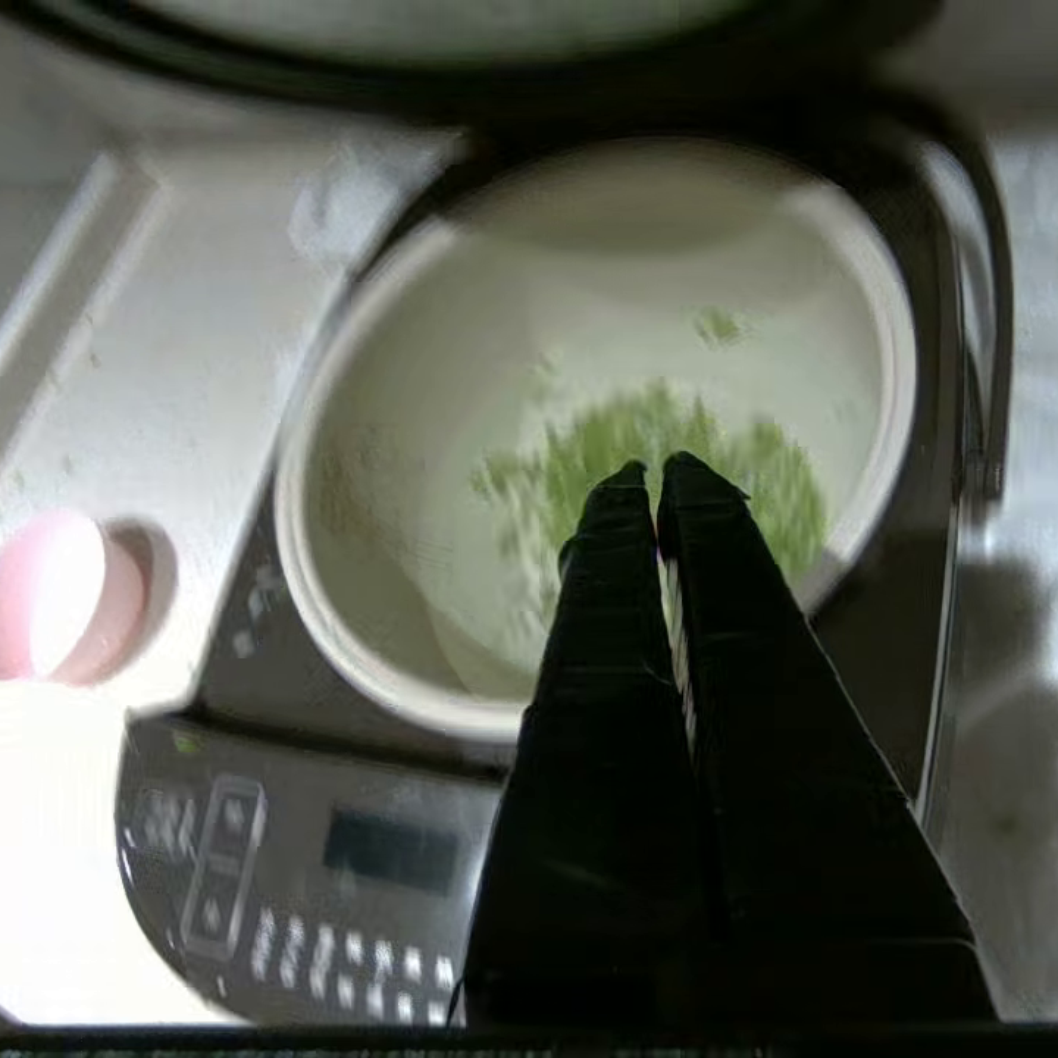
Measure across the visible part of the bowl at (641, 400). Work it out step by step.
Actual size ≈ 23.2 cm
Endpoints: (281, 553), (902, 290)
Apparent size = √((902 - 281)² + (553 - 290)²) = 674 px
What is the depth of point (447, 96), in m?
0.349
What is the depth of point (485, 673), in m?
0.367
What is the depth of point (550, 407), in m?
0.455
